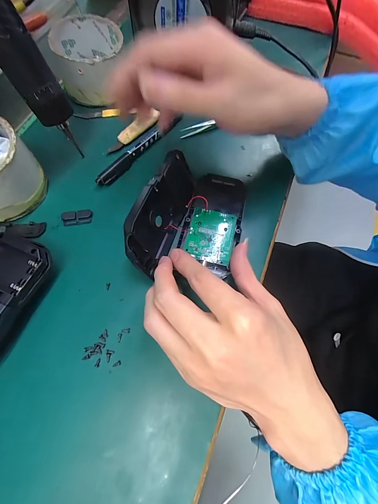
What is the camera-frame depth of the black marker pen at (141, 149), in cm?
27.8
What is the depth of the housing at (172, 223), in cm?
22.5
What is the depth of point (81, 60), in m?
0.27
